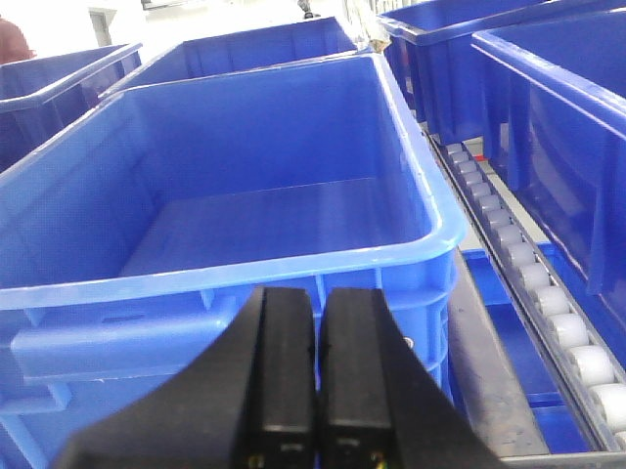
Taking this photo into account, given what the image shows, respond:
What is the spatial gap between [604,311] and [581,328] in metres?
0.037

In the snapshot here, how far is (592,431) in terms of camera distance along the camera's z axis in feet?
1.040

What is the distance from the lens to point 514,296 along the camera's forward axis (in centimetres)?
44.1

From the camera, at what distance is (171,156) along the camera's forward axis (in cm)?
61.6

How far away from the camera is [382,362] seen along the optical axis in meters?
0.088

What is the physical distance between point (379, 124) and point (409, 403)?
1.688ft

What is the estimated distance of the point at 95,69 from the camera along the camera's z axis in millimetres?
788

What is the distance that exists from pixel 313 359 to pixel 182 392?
29 millimetres

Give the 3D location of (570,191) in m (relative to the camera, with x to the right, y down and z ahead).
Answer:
(0.231, -0.018, 0.418)

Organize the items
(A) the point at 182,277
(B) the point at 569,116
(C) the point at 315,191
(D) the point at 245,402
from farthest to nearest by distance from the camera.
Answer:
(C) the point at 315,191
(B) the point at 569,116
(A) the point at 182,277
(D) the point at 245,402

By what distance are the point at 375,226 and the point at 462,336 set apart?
18.6 cm

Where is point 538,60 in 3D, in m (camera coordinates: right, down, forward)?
(0.218, -0.140, 0.450)

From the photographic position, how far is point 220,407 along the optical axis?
0.227 feet

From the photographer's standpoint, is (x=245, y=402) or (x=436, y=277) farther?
(x=436, y=277)

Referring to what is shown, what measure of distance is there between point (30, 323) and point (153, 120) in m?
0.401

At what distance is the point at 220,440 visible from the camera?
0.061 meters

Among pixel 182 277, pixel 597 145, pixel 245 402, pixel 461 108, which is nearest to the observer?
pixel 245 402

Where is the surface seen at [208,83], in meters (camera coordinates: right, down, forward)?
(-0.113, -0.155, 0.585)

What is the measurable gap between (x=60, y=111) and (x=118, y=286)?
56.8cm

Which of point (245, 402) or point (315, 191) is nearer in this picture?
point (245, 402)

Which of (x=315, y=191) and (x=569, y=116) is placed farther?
(x=315, y=191)

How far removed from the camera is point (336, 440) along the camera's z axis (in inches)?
2.98

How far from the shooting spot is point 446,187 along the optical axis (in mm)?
265
